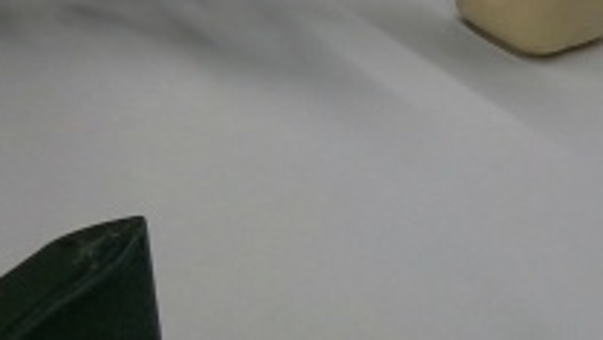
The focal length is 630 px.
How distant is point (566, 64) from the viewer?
0.342 meters

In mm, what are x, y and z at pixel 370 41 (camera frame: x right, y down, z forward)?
(41, -74, 367)

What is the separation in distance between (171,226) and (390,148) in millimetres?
100

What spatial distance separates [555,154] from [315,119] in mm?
113

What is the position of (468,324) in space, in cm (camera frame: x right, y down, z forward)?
(5.5, 5.1, 20.0)

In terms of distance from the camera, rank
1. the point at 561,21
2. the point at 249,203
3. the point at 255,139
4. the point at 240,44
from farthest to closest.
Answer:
the point at 240,44, the point at 561,21, the point at 255,139, the point at 249,203

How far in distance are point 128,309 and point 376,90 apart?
0.256m

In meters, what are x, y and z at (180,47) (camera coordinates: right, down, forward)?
(-0.065, -0.067, 0.365)

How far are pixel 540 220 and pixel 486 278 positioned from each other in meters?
0.042

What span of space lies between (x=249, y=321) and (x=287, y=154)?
9.3 cm

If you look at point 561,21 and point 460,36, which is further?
point 460,36

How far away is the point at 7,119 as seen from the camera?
1.017 ft

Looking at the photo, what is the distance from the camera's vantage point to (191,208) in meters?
0.254

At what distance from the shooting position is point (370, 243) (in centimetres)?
23.3

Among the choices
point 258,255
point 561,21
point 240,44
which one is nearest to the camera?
point 258,255

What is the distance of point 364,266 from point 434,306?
3.0 centimetres

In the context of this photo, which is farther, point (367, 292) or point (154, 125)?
point (154, 125)

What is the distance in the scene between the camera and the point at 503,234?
9.18 inches

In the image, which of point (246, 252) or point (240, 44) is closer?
point (246, 252)

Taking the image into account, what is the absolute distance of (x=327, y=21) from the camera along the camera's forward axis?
38.9 centimetres

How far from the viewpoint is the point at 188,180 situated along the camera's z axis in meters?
0.269

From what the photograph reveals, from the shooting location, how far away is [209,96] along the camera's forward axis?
322mm

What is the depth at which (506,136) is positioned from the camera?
11.27 inches
